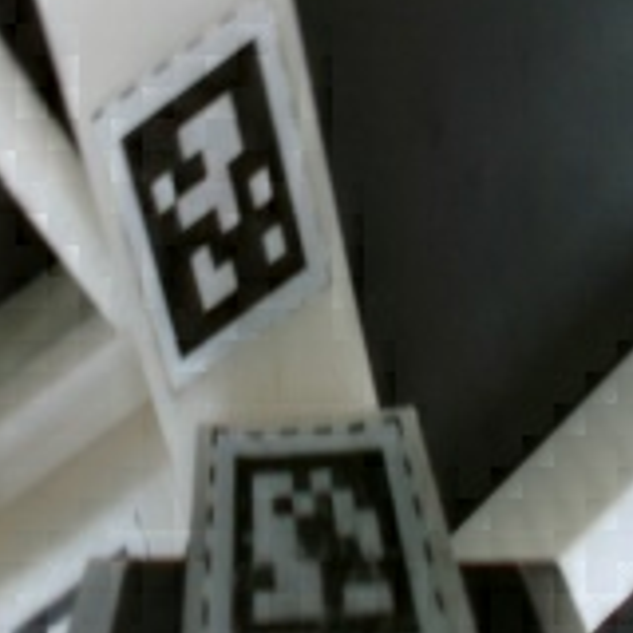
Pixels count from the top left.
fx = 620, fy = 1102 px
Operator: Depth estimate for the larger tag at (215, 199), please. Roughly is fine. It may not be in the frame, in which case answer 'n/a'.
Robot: 9 cm or so.
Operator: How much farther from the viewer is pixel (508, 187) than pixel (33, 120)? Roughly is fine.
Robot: Estimated 10 cm.
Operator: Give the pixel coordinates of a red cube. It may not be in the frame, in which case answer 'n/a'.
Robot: n/a
